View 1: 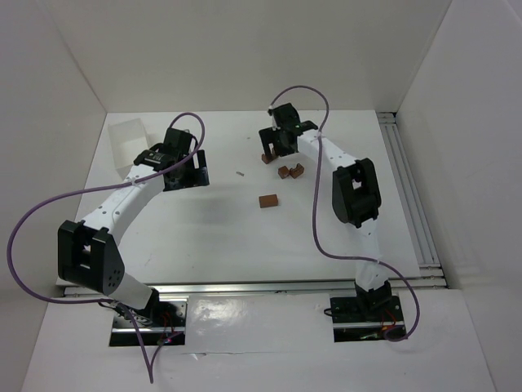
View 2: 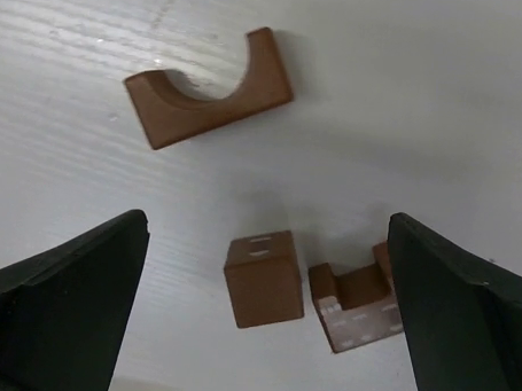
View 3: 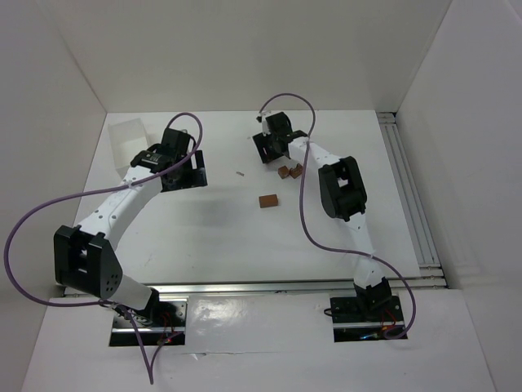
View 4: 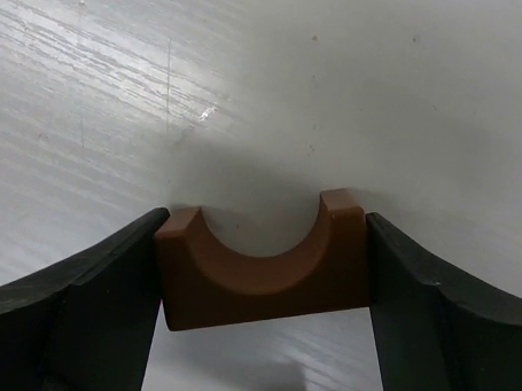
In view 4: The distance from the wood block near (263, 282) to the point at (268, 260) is 20 mm.
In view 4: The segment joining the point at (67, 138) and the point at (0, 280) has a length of 56 mm.
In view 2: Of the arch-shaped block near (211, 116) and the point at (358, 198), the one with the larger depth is the point at (358, 198).
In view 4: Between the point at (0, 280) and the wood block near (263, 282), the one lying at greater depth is the point at (0, 280).
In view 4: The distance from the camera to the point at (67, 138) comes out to 150 mm.
